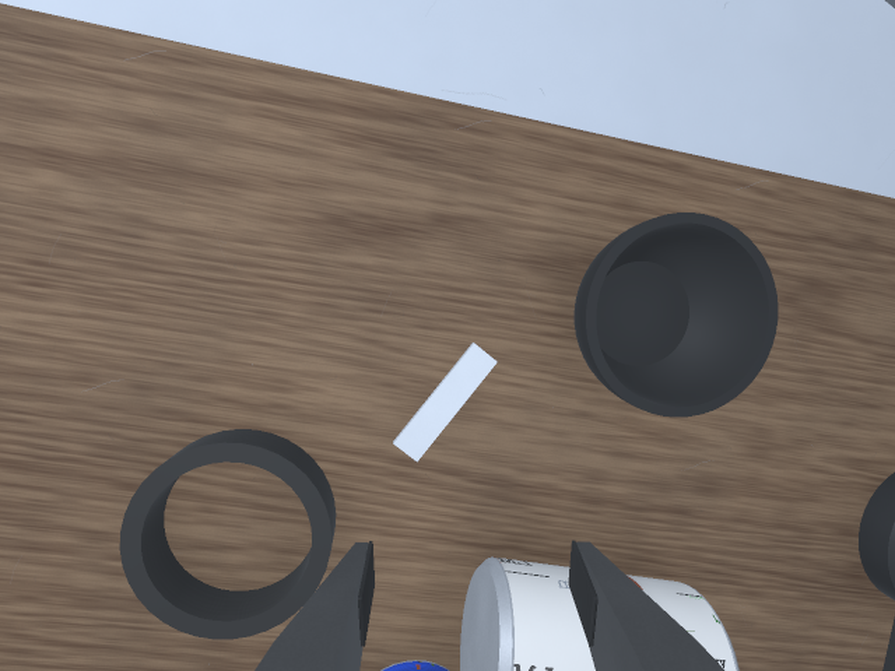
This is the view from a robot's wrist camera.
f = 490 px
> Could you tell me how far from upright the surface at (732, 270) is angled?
approx. 13°
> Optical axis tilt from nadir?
approx. 9°
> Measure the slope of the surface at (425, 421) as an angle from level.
approx. 0°
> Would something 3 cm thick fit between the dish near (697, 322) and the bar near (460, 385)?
yes
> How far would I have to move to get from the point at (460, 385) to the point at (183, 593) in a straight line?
approx. 17 cm
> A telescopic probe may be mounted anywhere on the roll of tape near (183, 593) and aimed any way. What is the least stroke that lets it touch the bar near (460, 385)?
approx. 4 cm
